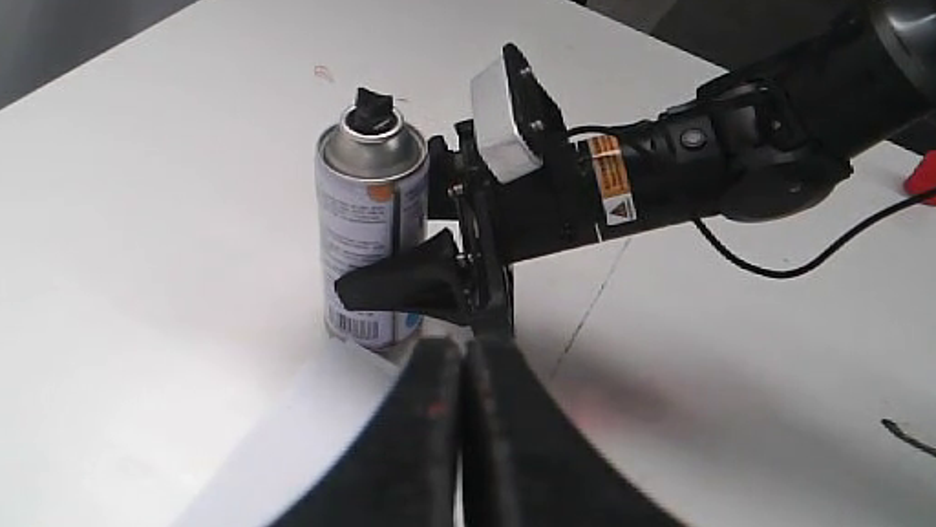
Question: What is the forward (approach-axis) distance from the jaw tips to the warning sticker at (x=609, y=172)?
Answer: 295 mm

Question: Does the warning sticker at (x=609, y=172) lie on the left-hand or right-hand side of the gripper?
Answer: Right

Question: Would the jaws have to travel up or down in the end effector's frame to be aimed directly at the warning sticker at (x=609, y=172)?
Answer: Down

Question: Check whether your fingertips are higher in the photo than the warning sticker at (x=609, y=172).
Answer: No

